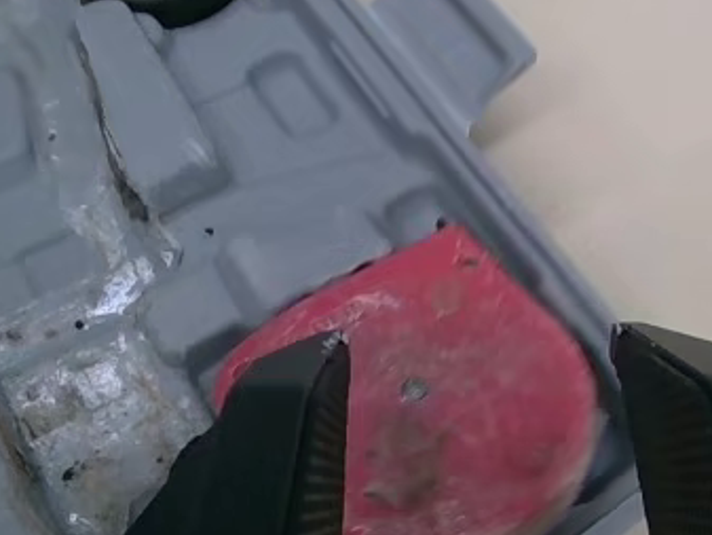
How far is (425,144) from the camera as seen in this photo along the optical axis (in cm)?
17.4

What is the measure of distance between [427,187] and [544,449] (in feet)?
0.207

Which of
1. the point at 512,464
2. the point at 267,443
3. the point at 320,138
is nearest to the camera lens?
the point at 267,443

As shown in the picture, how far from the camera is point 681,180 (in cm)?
18.9

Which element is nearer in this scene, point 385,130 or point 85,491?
point 85,491

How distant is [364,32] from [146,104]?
0.164 ft

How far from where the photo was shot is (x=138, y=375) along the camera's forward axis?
0.159m

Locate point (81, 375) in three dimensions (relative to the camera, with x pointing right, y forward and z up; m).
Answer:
(-0.051, 0.159, -0.020)

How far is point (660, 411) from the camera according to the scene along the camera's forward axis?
8.4 cm

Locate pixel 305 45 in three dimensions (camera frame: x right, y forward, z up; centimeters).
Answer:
(-1.1, 19.5, 5.2)

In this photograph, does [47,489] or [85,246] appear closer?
[47,489]

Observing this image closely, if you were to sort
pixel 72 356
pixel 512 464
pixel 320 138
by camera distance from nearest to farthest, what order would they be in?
pixel 512 464
pixel 72 356
pixel 320 138

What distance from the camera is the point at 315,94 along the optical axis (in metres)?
0.189

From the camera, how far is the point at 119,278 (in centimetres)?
17.0

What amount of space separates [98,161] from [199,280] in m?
0.042

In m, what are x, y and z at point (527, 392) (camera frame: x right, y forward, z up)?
(0.030, 0.141, -0.022)

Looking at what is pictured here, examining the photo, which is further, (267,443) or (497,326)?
(497,326)

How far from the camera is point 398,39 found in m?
0.181

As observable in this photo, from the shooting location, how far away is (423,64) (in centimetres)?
17.7

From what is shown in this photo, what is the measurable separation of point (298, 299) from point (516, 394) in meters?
0.045

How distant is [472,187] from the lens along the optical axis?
168 millimetres

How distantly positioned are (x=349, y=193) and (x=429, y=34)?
0.038m

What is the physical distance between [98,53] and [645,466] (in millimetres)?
148
